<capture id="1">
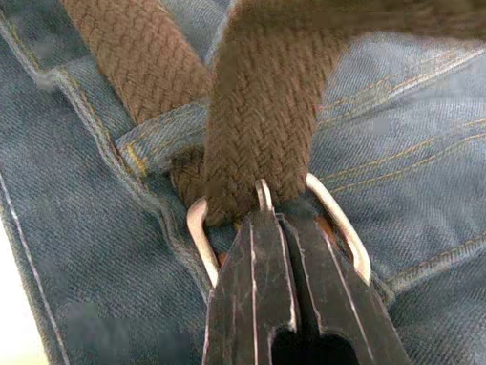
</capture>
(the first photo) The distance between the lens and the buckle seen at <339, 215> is 11.1 cm.
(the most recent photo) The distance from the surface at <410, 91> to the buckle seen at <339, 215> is 8.2 cm.
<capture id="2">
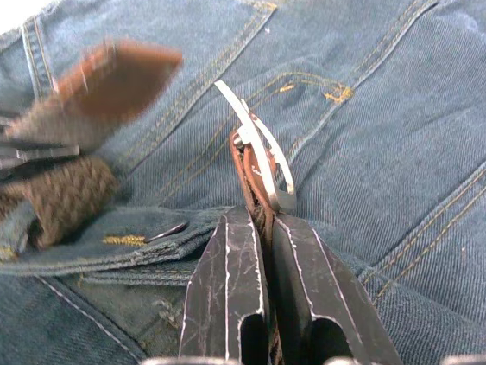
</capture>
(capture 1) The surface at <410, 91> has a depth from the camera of 16.0 cm.
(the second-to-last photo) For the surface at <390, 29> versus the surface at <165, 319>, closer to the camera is the surface at <390, 29>.
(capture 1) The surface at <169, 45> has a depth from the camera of 12.5 cm.
